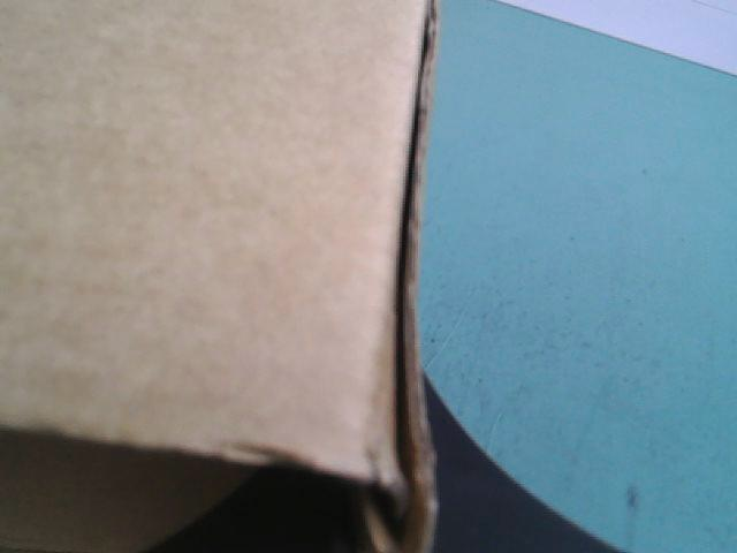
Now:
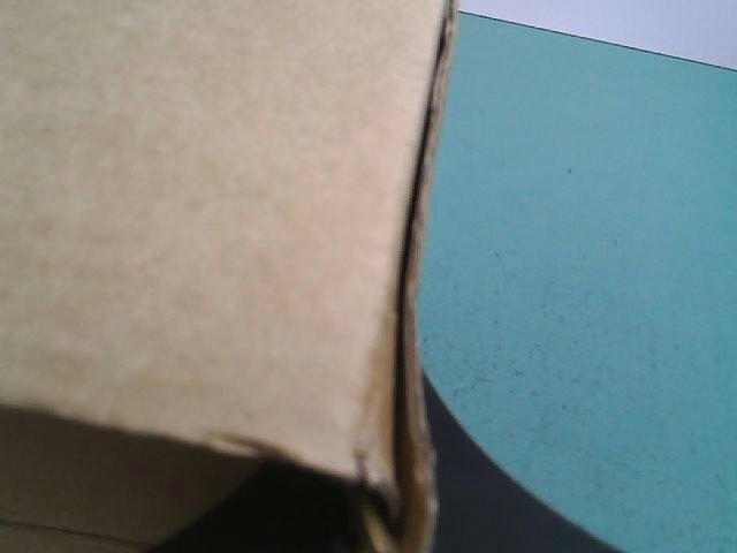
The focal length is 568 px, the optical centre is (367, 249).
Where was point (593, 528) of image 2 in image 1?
[649, 489]
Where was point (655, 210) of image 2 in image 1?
[721, 216]
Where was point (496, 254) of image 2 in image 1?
[569, 239]
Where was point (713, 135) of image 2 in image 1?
out of view
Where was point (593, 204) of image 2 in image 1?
[663, 205]
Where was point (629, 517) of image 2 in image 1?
[683, 484]
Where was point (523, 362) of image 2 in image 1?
[590, 337]
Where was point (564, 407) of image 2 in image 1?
[627, 381]
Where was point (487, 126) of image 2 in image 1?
[565, 125]
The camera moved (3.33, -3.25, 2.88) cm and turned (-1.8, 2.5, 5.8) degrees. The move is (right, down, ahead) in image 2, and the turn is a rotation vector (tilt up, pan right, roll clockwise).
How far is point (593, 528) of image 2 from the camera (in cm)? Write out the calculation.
Same point in image 1: (649, 489)
Lens distortion: small
With the camera's turn undone = (649, 489) rotated by (1.8, -2.5, -5.8) degrees = (637, 436)
Parallax in y = 436 - 528 = -92 px
Pixels from centre = 436 - 249 = 187 px
Depth = (focal length * move down - pixels from centre * move ahead) / parallax = (568 * (-3.25) - 187 * 2.88) / (-92) = (-1846 - 538.56) / (-92) = -2384.56 / (-92) = 25.9 cm
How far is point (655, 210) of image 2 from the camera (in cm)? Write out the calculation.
Same point in image 1: (721, 216)
Lens distortion: small
With the camera's turn undone = (721, 216) rotated by (1.8, -2.5, -5.8) degrees = (683, 166)
Parallax in y = 166 - 210 = -44 px
Pixels from centre = 166 - 249 = -83 px
Depth = (focal length * move down - pixels from centre * move ahead) / parallax = (568 * (-3.25) - (-83) * 2.88) / (-44) = (-1846 - (-239.04)) / (-44) = -1606.96 / (-44) = 36.5 cm
